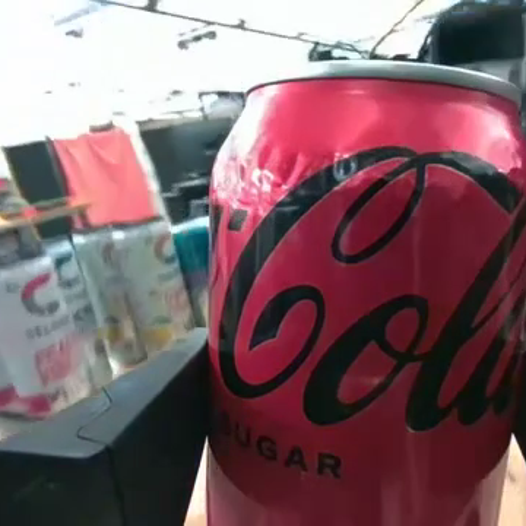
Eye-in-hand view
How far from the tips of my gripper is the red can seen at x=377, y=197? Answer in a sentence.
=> The Euclidean distance from the gripper fingertips to the red can is 0.049 metres.
